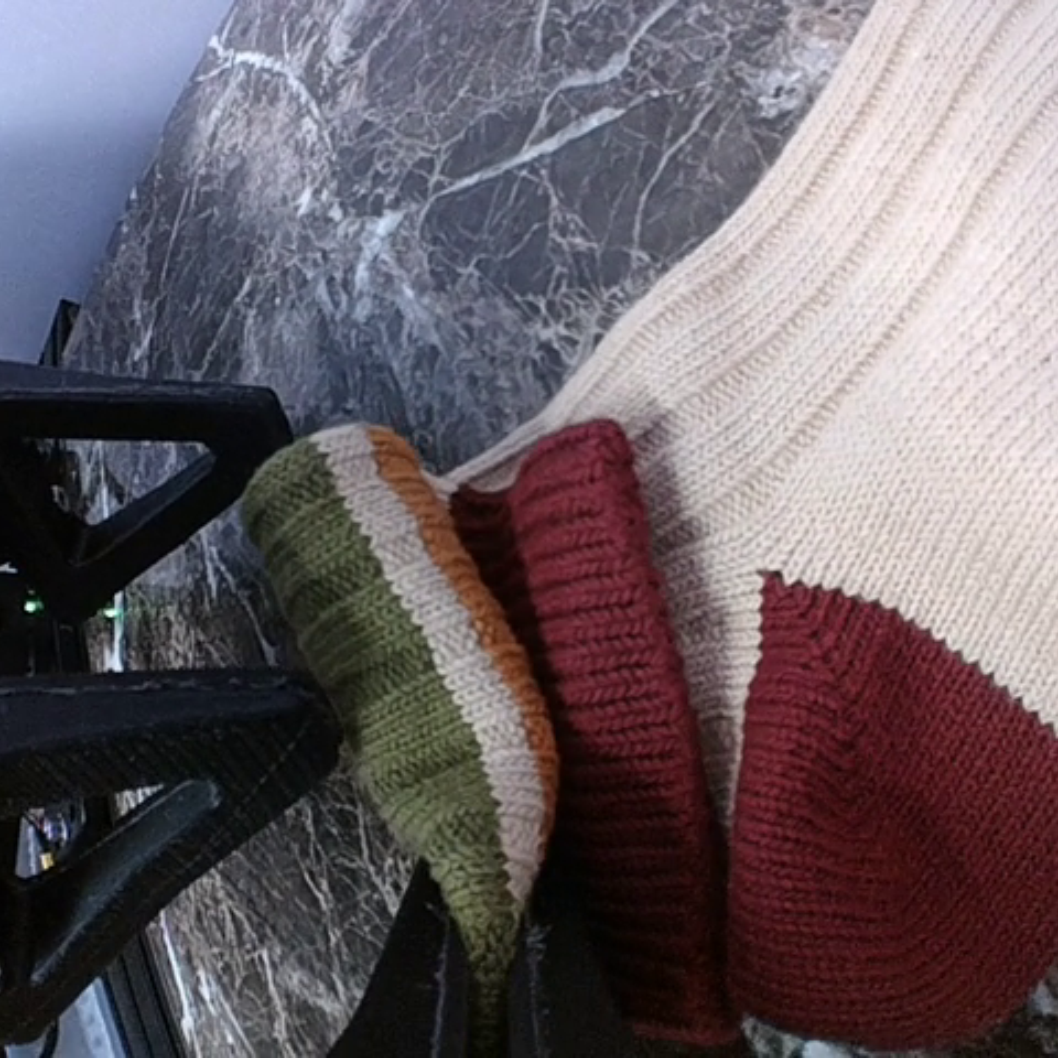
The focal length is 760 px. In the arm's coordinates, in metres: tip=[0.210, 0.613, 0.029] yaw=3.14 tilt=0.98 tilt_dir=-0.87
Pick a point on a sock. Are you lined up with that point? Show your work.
Sock: pixel (911, 397)
Going straight down, the gripper lands at: (509, 905)
Error right in the image: about 0.059 m
Error up in the image: about 0.058 m
Image right, in the arm's axes = (cos(yaw), sin(yaw)) = (cos(3.14), sin(3.14)) = (-1.000, 0.002)
Image up, in the arm's axes = (-sin(yaw), cos(yaw)) = (-0.002, -1.000)
Move = error right * image right + error up * image up = 0.059 * (-1.000, 0.002) + 0.058 * (-0.002, -1.000) = (-0.059, -0.058) m
New position = tip + move = (0.210, 0.613) + (-0.059, -0.058) = (0.151, 0.555) m
Distance to move = sqrt((-0.059)^2 + (-0.058)^2) = 0.083 m
Lined up (within 0.02 m)? 0.083 >= 0.02, so no
